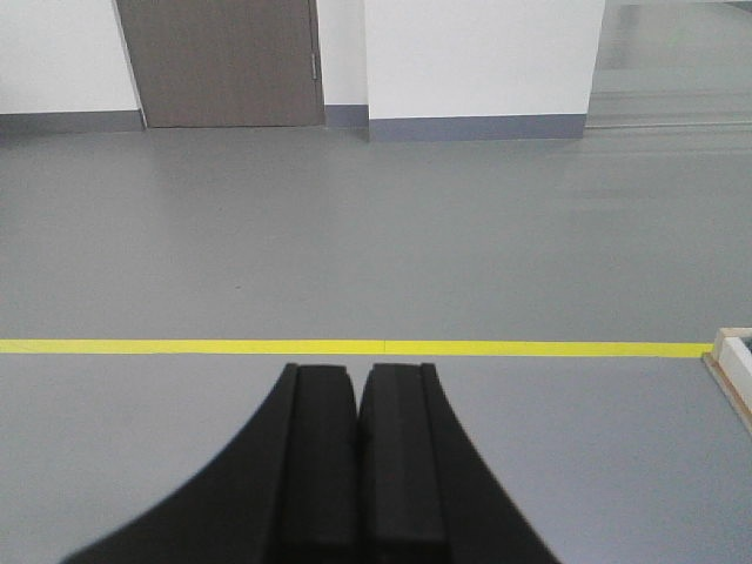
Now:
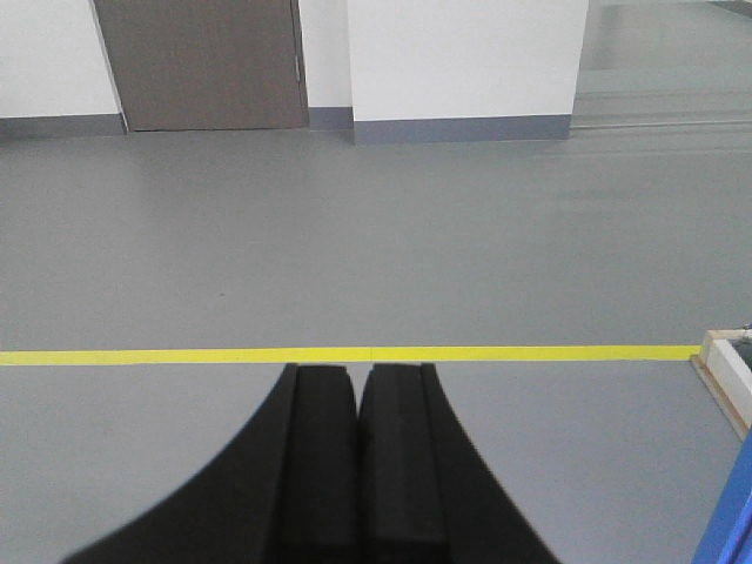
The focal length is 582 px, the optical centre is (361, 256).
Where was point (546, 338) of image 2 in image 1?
[558, 335]
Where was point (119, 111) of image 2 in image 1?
[138, 107]
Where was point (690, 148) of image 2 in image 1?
[706, 149]
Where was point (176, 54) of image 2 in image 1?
[195, 52]
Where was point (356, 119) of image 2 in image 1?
[372, 117]
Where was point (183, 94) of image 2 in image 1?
[201, 91]
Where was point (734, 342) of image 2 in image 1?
[747, 340]
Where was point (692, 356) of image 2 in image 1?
[704, 354]
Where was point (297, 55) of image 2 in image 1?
[314, 54]
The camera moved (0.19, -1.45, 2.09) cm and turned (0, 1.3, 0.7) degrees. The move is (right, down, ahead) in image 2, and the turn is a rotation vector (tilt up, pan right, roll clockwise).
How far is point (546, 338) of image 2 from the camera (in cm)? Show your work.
Same point in image 1: (558, 335)
Lens distortion: small
Without the rotation = (558, 335) rotated by (0, -1.3, -0.7) degrees = (544, 332)
Shift in y = 332 - 338 = -6 px, too small to triangulate
Depth by eye ~ 146.0 cm
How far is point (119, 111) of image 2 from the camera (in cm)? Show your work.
Same point in image 1: (138, 107)
Lens distortion: small
Without the rotation = (138, 107) rotated by (0, -1.3, -0.7) degrees = (121, 108)
Shift in y = 108 - 111 = -3 px, too small to triangulate
Depth by eye ~ 289.9 cm
